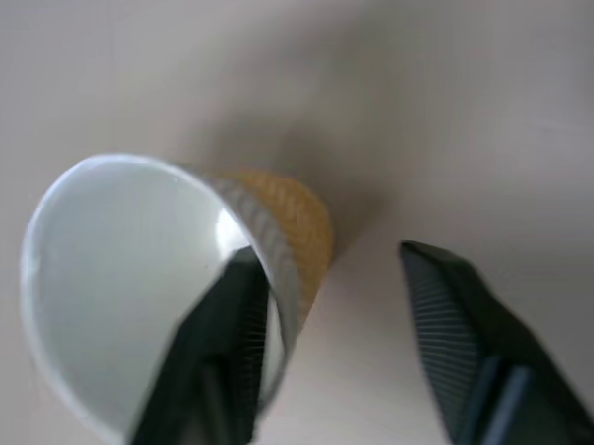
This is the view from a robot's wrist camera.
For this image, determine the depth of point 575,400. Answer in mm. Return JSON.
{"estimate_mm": 60}
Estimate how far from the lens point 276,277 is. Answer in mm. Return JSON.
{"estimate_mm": 81}
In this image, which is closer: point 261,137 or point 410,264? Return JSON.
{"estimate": "point 410,264"}
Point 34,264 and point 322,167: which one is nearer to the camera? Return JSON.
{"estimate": "point 34,264"}
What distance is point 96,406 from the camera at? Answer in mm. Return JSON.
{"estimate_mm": 99}
